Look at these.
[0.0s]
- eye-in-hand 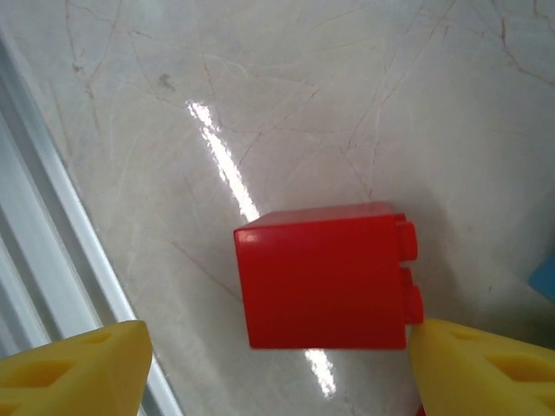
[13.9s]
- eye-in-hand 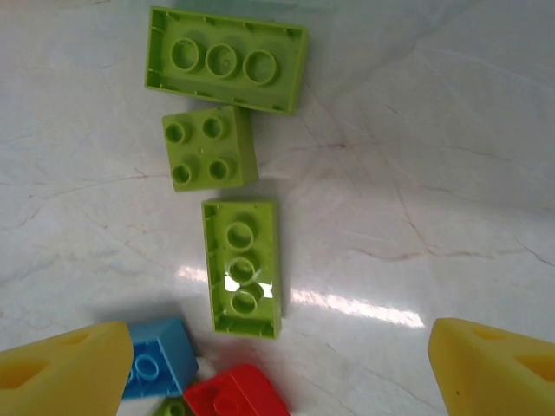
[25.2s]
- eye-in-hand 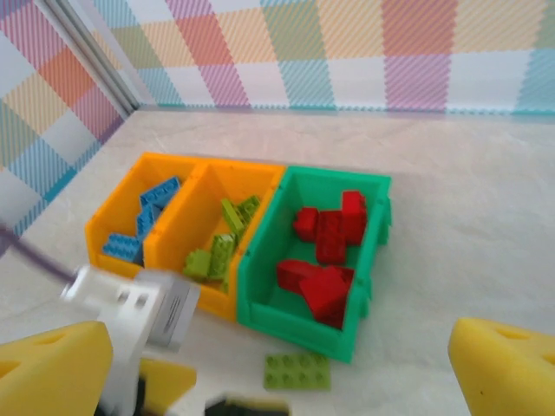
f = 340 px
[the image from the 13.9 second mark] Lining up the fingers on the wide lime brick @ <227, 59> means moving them 2 centimeters left and 7 centimeters up.
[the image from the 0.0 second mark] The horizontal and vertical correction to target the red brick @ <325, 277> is 1 centimeter right and 2 centimeters up.
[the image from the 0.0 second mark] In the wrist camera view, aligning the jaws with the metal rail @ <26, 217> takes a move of 10 centimeters left and 1 centimeter up.
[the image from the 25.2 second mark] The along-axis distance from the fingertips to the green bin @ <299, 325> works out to 17 centimeters.
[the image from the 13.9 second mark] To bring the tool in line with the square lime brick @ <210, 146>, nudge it left.
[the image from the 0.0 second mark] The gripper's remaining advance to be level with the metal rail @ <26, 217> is 6 centimeters.
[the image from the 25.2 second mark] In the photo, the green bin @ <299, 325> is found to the right of the gripper.
